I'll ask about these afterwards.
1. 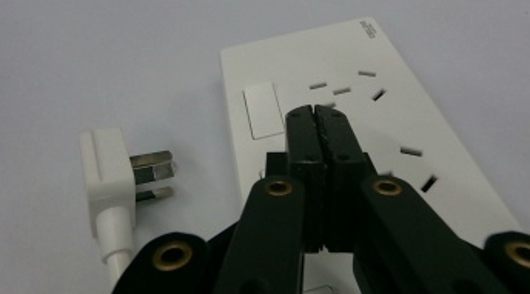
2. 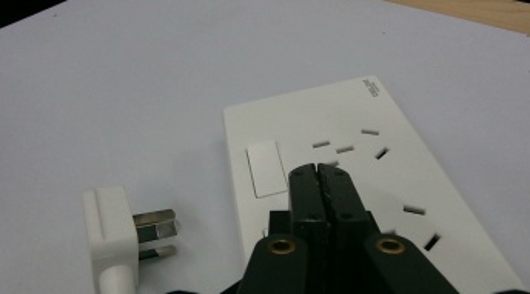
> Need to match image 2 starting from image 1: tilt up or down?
Up.
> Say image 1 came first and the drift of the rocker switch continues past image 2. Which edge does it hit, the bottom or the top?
The bottom.
